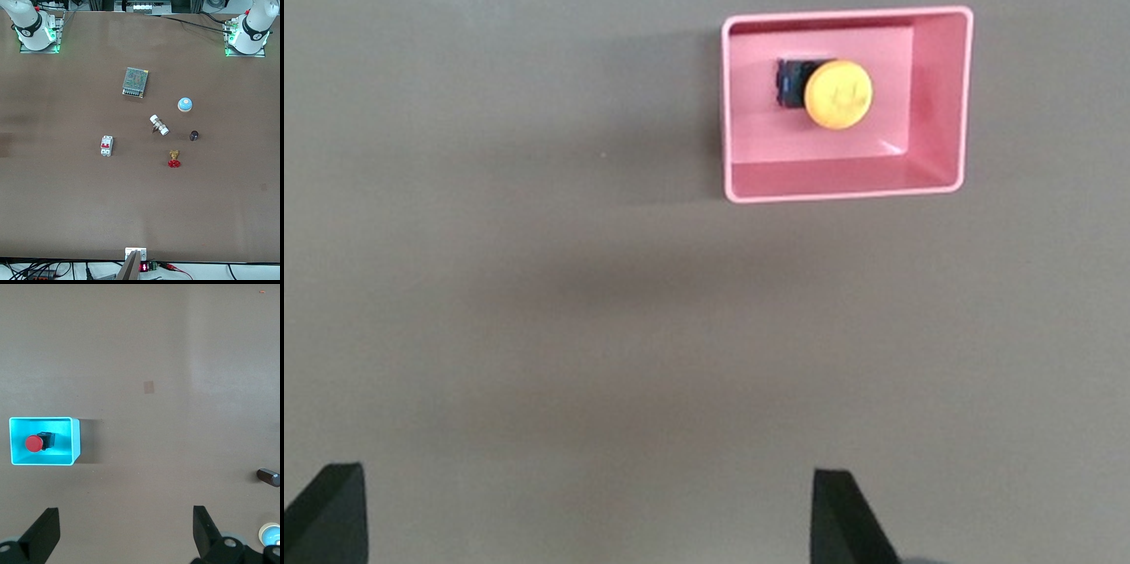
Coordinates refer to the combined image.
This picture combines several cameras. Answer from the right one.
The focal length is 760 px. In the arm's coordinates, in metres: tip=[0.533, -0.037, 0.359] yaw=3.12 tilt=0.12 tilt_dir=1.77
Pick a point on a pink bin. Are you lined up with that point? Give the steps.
Pink bin: pixel (849, 172)
Where the gripper would land: (609, 174)
Error right in the picture ≈ 0.157 m
Error up in the picture ≈ 0.004 m
Picture right, in the arm's axes = (cos(yaw), sin(yaw)) = (cos(3.12), sin(3.12)) = (-1.000, 0.022)
Picture up, in the arm's axes = (-sin(yaw), cos(yaw)) = (-0.022, -1.000)
Move = error right × picture right + error up × picture up = 0.157 × (-1.000, 0.022) + 0.004 × (-0.022, -1.000) = (-0.157, -0.001) m
Goal = tip + move = (0.533, -0.037) + (-0.157, -0.001) = (0.376, -0.038) m
Length of the move = √((-0.157)² + (-0.001)²) = 0.157 m
Lined up (within 0.02 m)? 0.157 ≥ 0.02, so no
